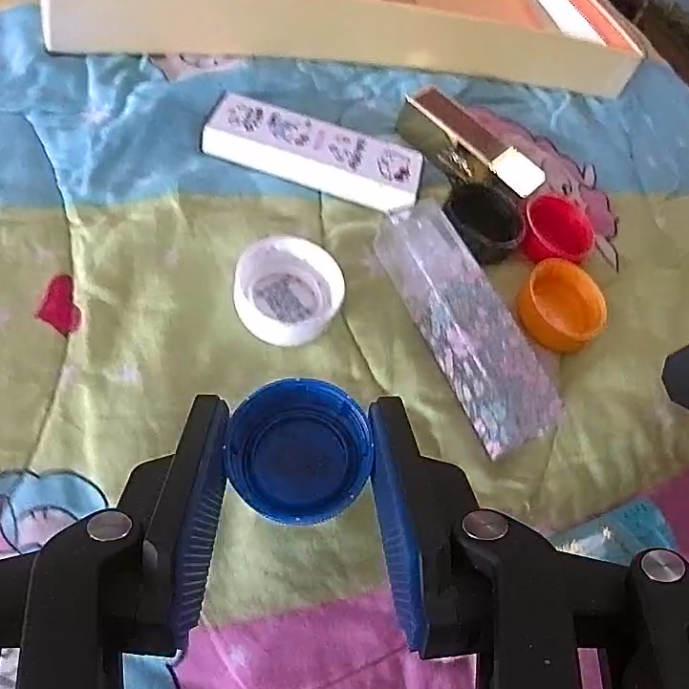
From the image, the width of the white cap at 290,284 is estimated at 0.03 metres.
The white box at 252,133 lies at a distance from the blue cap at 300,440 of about 0.12 metres.
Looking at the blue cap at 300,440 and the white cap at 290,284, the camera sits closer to the blue cap.
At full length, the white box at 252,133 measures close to 0.08 metres.
